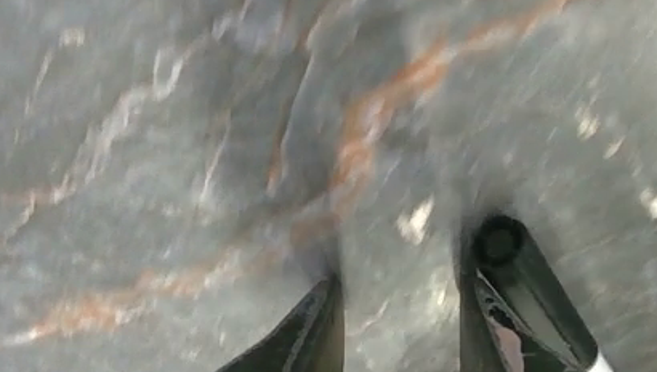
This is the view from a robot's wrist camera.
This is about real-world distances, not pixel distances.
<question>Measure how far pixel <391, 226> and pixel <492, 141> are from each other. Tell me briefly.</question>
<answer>About 2.7 cm, straight-line.</answer>
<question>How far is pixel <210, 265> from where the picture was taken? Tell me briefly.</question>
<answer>14.9 cm, roughly.</answer>
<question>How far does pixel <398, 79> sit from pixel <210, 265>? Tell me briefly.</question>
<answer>5.8 cm</answer>
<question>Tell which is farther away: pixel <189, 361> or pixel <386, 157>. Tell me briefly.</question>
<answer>pixel <189, 361></answer>
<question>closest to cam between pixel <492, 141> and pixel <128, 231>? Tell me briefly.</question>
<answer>Pixel <492, 141>, I think.</answer>
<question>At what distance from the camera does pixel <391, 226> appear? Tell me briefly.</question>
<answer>Approximately 13.9 cm.</answer>
